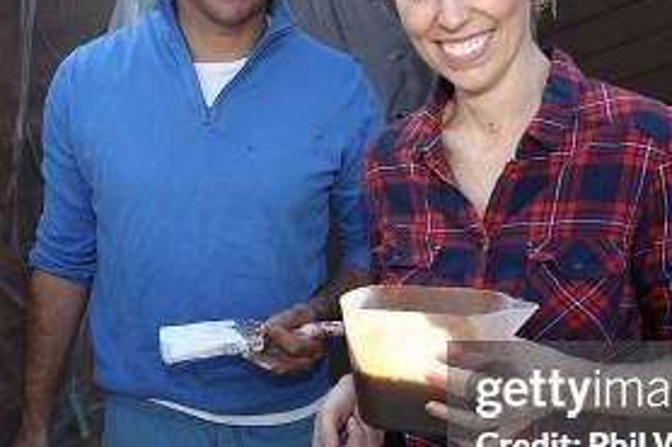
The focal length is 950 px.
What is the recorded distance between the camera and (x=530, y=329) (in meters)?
1.41

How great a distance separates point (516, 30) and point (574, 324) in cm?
48

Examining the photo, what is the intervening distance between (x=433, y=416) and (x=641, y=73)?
7.80 ft

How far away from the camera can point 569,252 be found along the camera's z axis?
4.63 feet

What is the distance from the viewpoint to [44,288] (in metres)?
2.48

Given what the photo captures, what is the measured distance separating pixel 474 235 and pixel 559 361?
282mm

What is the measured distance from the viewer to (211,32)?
2.36 metres

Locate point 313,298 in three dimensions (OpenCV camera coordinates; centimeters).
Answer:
(-6, 19, 238)

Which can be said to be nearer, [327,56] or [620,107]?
[620,107]

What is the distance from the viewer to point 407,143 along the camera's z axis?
165 cm

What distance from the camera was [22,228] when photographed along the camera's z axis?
10.2 ft

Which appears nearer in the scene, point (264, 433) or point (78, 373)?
point (264, 433)

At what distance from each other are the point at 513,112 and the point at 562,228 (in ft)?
0.80

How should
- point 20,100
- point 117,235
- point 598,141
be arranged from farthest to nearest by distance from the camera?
point 20,100, point 117,235, point 598,141

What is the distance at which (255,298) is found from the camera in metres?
2.31

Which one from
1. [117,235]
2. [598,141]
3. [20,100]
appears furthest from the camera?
[20,100]

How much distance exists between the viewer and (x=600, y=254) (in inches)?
55.5

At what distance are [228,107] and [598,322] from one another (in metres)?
1.19

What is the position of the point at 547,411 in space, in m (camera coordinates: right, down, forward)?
(0.29, 0.26, 1.30)

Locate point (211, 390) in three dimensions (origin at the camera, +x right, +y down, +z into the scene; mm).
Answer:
(-306, 410, 2321)

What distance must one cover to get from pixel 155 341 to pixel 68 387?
115 cm

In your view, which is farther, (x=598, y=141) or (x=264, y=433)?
(x=264, y=433)

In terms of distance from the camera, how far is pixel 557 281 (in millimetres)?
1412
